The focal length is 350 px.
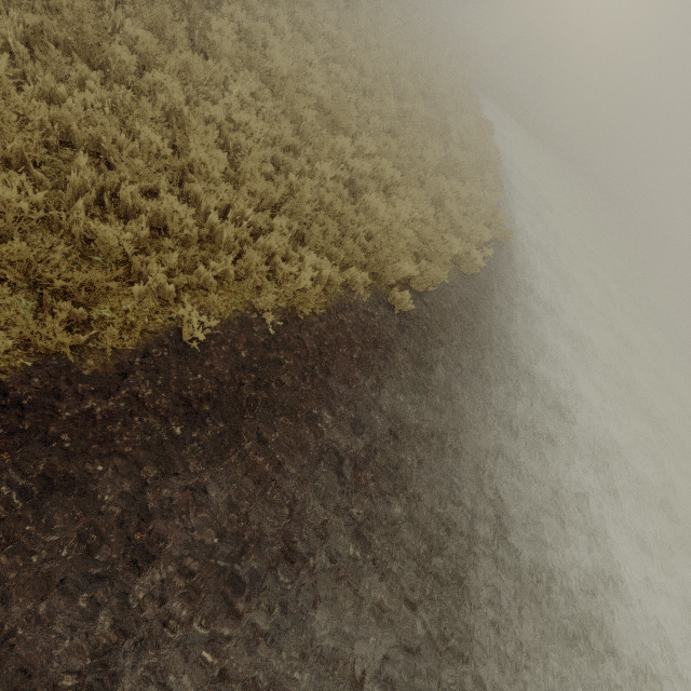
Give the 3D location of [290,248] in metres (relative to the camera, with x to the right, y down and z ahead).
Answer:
(-0.88, -1.56, 5.59)

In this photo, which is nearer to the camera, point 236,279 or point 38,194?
point 38,194

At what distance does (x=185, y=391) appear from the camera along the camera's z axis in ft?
12.7

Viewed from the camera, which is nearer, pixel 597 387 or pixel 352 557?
pixel 352 557

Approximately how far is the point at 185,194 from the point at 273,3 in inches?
360

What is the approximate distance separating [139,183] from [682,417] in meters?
24.6

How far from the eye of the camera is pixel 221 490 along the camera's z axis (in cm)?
364

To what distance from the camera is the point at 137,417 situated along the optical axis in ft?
11.5

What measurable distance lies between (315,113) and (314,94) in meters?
1.33

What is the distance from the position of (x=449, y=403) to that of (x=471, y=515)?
1950 millimetres

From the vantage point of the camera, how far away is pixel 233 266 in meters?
5.05

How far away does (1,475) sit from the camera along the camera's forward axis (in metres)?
2.76

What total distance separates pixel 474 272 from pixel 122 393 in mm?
9567

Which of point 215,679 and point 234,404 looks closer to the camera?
point 215,679

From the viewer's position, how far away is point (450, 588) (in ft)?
15.5

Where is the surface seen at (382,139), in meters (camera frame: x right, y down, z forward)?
(1.07, -5.93, 9.96)

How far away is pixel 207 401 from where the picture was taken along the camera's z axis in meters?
3.98

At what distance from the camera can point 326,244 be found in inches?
250

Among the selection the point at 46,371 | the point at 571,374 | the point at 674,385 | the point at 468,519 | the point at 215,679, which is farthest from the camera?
the point at 674,385

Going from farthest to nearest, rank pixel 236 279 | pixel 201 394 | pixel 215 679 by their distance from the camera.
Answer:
1. pixel 236 279
2. pixel 201 394
3. pixel 215 679

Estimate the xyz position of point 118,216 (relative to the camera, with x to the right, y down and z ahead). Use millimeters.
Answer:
(-2893, -1643, 4398)

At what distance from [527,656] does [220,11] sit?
13.7 meters

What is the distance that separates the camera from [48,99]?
14.7 ft
